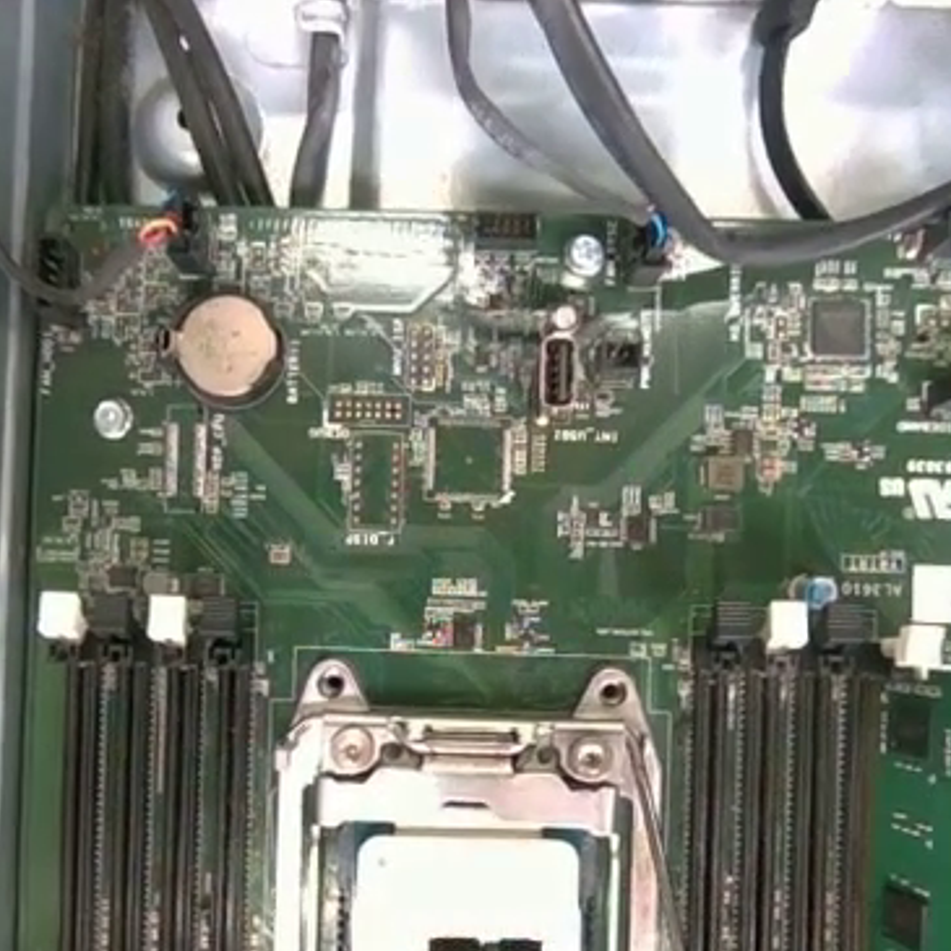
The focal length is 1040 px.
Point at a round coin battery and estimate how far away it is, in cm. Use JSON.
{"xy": [227, 347], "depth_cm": 20.3}
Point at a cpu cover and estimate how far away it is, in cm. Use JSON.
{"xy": [446, 751], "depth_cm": 20.1}
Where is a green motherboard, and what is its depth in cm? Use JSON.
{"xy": [459, 564], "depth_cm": 20.7}
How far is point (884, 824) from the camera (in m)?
0.193
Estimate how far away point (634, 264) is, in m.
0.201
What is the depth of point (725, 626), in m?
0.191
